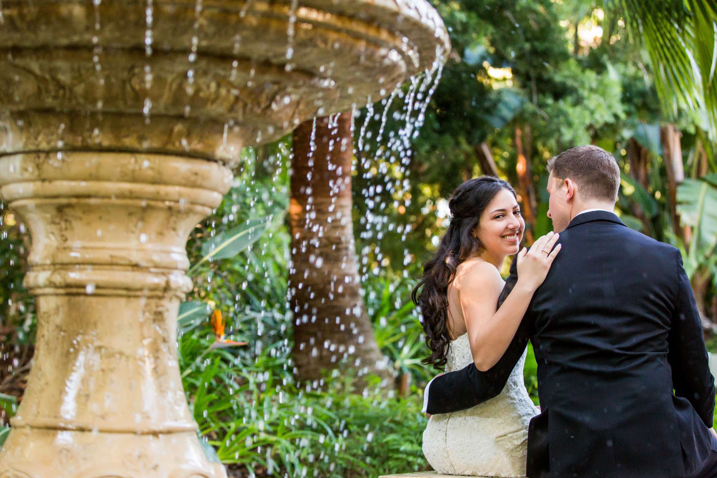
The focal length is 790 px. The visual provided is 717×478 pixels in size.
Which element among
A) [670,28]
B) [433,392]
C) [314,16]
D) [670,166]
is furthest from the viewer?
[670,166]

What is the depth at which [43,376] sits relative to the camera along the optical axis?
224cm

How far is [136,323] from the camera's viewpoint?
225cm

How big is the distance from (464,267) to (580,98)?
5.36 meters

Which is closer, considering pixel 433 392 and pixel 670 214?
pixel 433 392

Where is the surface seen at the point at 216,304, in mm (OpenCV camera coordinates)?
(-1167, 541, 6483)

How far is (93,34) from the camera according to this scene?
1947 millimetres

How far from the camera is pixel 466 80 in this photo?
295 inches

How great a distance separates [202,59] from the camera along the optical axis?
212cm

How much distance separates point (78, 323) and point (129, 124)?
58cm

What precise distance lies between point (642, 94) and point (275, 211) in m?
4.82

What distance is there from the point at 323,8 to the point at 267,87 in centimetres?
37

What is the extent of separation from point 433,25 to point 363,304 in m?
4.20

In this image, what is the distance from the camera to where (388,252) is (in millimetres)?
10380

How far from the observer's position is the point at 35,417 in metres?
2.18

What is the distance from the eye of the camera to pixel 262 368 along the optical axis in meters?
6.06

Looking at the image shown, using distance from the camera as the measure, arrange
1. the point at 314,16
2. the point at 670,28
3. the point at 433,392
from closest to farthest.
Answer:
the point at 314,16, the point at 433,392, the point at 670,28

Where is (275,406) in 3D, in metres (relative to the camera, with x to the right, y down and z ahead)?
(-0.56, 1.12, 5.25)

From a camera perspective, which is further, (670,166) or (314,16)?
(670,166)

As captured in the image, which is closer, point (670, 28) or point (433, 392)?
point (433, 392)

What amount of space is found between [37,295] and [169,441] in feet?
1.93

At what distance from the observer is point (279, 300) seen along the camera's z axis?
7.12 meters

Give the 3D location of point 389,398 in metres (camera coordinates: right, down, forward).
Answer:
(0.23, 1.17, 5.80)
